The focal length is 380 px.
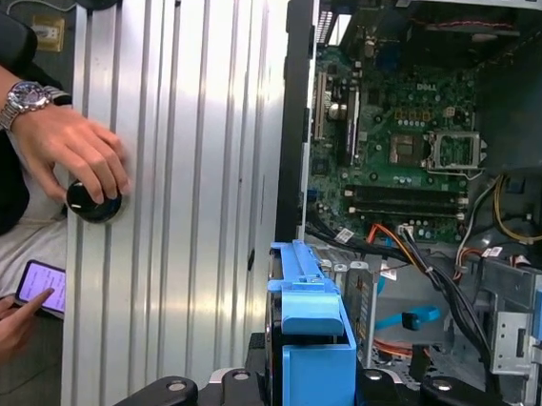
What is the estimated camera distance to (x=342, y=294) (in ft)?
1.203

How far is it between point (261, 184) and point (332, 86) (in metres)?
0.159

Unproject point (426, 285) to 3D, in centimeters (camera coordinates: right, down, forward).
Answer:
(21.4, 11.4, 51.6)

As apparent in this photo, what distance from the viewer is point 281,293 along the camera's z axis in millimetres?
125

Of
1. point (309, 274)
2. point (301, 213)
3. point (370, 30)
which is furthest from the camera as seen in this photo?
point (370, 30)

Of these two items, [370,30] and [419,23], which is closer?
[419,23]

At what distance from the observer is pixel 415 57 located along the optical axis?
42.3 cm

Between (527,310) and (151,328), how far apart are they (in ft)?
1.483

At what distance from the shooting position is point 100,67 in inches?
20.38

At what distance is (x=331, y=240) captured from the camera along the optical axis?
0.437 metres

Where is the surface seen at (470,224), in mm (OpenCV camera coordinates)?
(261, 28, 490)

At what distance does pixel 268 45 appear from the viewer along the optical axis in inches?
20.25

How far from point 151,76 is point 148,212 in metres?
0.185

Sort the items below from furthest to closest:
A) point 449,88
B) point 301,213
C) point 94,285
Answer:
point 94,285
point 449,88
point 301,213

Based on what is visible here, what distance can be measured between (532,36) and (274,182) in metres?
0.332

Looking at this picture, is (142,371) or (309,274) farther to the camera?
(142,371)

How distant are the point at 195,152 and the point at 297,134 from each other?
22.0 cm

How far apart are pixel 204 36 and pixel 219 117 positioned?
112 millimetres

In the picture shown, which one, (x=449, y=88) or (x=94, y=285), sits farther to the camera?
(x=94, y=285)

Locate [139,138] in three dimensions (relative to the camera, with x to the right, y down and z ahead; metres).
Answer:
(-0.180, -0.088, 0.521)

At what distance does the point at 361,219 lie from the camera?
491 mm

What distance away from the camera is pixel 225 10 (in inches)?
20.25

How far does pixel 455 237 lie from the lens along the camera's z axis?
495 mm
